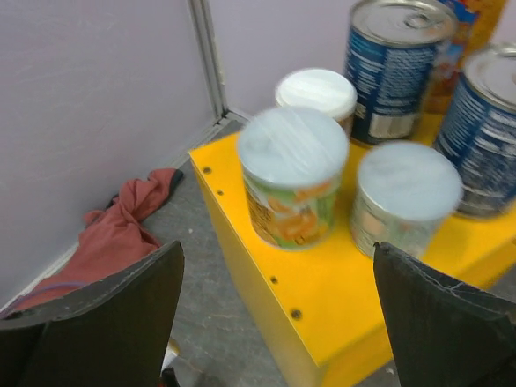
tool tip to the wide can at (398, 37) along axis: 18.5 cm
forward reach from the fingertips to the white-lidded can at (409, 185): 7.3 cm
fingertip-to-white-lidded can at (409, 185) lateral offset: 8.6 cm to the right
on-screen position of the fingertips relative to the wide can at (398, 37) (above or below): below
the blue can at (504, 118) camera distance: 21.3 cm
